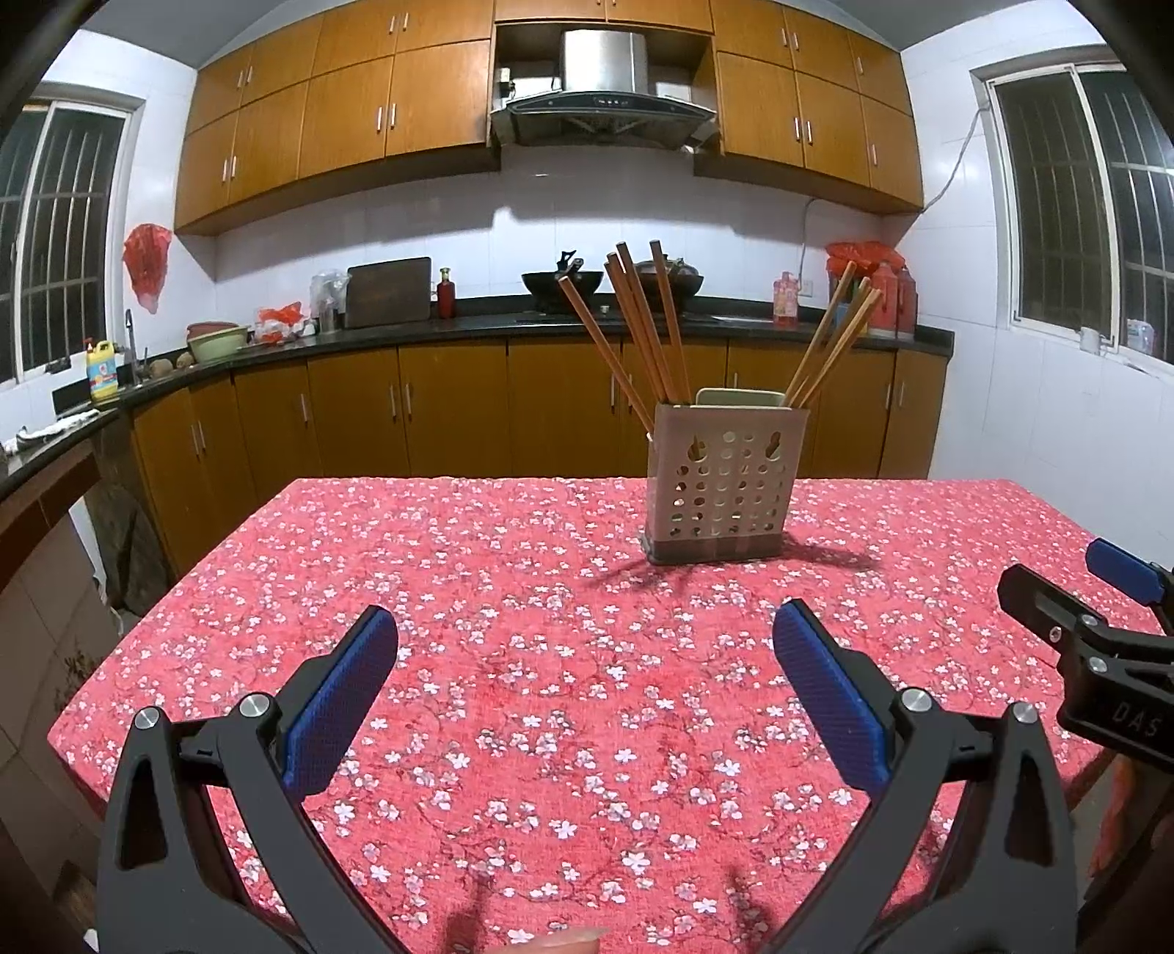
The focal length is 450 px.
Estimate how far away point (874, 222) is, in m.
1.804
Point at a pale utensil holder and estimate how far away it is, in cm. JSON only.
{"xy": [723, 465], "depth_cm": 35.7}
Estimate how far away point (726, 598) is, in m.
0.340
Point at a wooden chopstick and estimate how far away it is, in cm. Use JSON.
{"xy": [621, 379], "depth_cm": 34.4}
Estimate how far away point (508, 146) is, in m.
1.621
